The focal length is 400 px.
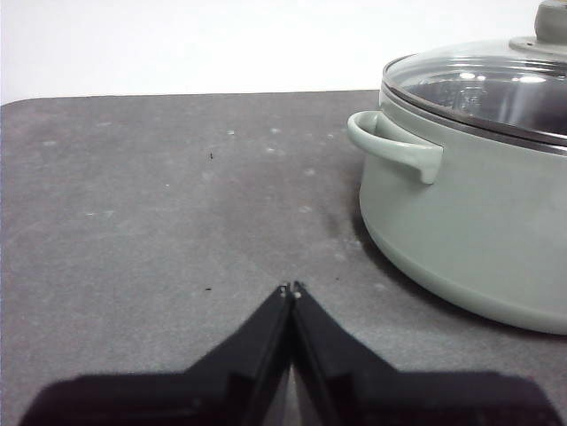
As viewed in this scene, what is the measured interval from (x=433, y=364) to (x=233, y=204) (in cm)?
24.0

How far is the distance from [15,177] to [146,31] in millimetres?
357

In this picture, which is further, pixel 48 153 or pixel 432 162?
pixel 48 153

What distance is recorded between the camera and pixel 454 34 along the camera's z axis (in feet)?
2.52

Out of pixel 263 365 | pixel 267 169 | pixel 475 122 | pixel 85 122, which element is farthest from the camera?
pixel 85 122

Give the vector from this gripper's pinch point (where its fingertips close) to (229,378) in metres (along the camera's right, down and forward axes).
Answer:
(-0.009, -0.004, -0.076)

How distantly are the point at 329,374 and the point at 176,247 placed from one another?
11.52 inches

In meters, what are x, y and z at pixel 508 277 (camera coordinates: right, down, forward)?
(0.130, 0.038, 0.240)

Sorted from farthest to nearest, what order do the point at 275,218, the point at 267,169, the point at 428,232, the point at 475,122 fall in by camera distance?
the point at 267,169 > the point at 275,218 > the point at 428,232 > the point at 475,122

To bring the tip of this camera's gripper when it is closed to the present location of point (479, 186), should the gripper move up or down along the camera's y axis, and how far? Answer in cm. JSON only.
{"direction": "up", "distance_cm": 4.2}

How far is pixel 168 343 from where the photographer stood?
0.862ft

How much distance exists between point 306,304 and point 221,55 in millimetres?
698

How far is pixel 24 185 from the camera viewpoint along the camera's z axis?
17.09 inches

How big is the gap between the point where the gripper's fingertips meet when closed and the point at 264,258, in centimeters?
20.8

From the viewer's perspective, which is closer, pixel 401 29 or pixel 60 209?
pixel 60 209

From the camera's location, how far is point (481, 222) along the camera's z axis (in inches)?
9.23

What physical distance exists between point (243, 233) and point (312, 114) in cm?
33.7

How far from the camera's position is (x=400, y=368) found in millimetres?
250

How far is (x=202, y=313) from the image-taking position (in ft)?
0.94

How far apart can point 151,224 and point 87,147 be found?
0.22 metres

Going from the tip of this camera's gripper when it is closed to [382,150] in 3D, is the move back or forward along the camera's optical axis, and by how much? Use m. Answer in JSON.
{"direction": "forward", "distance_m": 0.109}

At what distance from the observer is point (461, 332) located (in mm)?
274

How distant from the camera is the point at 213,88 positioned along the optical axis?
748 millimetres

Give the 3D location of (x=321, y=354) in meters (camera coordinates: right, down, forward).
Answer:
(0.007, 0.030, 0.085)

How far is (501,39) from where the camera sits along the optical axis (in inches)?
30.84

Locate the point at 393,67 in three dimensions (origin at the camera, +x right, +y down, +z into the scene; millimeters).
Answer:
(82, -115, 319)
